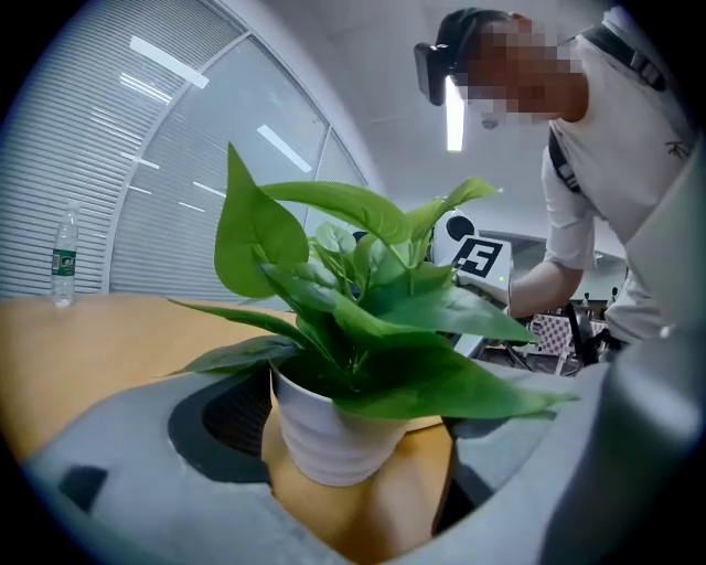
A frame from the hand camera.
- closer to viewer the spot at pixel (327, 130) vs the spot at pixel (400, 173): The spot at pixel (327, 130)
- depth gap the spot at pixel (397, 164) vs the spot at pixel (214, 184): 205 cm
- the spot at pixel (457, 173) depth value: 220 cm
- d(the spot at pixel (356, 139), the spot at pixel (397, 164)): 114 cm
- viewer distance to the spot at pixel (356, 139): 183 cm
